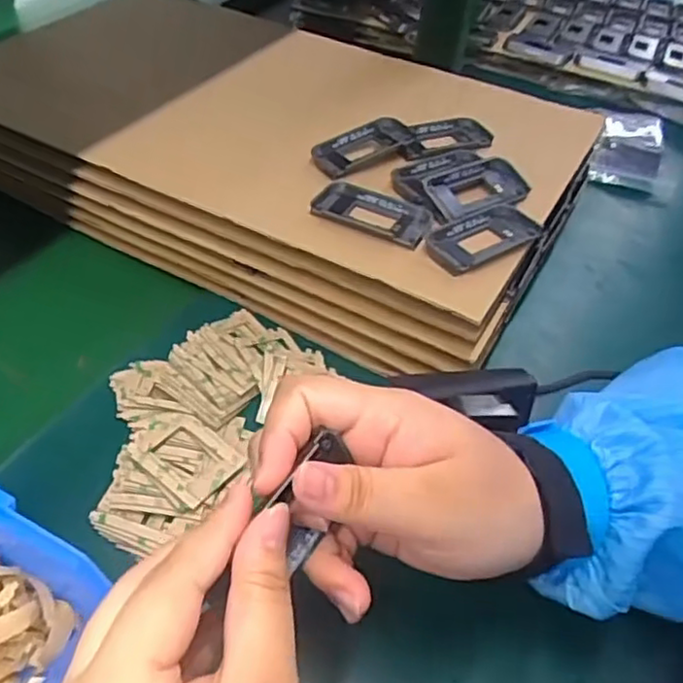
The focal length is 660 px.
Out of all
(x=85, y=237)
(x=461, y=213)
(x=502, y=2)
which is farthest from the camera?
(x=502, y=2)

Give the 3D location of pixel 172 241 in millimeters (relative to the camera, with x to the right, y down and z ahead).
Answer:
(-123, -73, 465)

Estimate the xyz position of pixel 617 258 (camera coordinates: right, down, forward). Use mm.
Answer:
(241, -74, 590)

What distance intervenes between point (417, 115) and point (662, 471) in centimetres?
36.0

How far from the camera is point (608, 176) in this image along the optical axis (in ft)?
1.965

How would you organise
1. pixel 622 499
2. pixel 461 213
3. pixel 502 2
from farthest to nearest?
pixel 502 2
pixel 461 213
pixel 622 499

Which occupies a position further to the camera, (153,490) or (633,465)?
(153,490)

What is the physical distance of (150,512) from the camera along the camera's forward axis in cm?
34.3

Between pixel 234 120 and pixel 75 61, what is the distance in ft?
1.147

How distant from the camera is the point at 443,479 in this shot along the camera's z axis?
0.250m

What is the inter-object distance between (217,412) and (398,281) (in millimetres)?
132

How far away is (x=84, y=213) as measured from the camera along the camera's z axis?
1.620ft

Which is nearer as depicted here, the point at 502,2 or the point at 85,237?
the point at 85,237

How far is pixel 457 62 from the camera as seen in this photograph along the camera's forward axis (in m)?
0.615

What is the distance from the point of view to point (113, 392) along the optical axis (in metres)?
0.396

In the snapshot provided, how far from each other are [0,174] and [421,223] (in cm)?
35.7

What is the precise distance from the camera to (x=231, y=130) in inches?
19.50

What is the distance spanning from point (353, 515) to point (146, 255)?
0.316 metres

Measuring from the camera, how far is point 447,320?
0.386 m

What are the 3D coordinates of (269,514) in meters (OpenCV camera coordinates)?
(-0.025, 0.059, 0.227)

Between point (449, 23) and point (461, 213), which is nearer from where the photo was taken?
point (461, 213)

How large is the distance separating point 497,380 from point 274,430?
5.15 inches

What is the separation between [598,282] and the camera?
603 mm
